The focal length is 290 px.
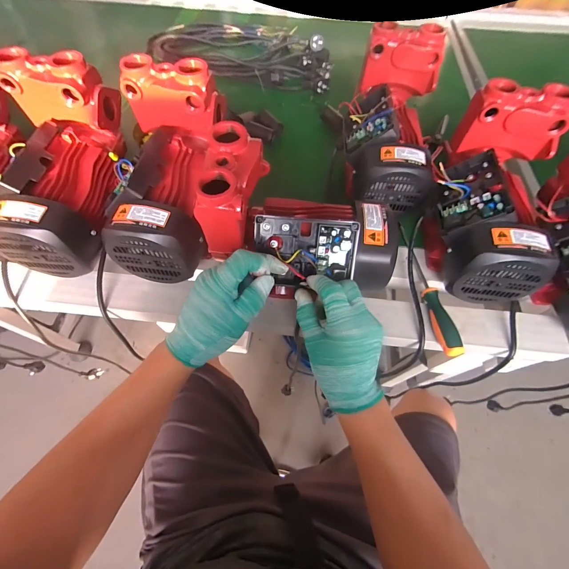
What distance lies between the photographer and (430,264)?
48.1cm

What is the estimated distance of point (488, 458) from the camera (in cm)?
97.3

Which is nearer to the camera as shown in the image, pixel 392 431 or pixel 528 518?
pixel 392 431

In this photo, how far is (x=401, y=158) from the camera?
1.405 ft

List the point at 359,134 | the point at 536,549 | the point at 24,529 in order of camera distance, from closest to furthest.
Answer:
1. the point at 24,529
2. the point at 359,134
3. the point at 536,549

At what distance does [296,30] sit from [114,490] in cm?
103.1

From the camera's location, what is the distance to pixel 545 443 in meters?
1.00

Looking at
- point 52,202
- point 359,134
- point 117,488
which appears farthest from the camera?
point 359,134

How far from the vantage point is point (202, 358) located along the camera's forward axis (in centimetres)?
31.7

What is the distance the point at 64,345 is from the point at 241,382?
2.092ft

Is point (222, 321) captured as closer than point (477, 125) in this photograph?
Yes

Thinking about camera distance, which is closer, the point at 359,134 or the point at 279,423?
the point at 359,134

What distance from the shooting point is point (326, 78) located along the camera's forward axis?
703 mm

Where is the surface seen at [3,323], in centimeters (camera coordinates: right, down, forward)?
(-76.4, 10.6, 79.1)

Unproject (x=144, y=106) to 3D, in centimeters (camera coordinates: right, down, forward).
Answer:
(-18.9, -24.1, 39.4)

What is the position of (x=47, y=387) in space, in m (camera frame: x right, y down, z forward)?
(-0.966, 0.421, 1.186)

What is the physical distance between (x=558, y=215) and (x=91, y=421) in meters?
0.65

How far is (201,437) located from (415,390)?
47.3 centimetres

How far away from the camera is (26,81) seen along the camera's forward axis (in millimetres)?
376

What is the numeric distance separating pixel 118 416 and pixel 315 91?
75.8cm

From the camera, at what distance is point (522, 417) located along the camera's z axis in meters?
1.02

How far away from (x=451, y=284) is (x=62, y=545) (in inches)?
20.02

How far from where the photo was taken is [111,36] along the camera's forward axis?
6.156 ft
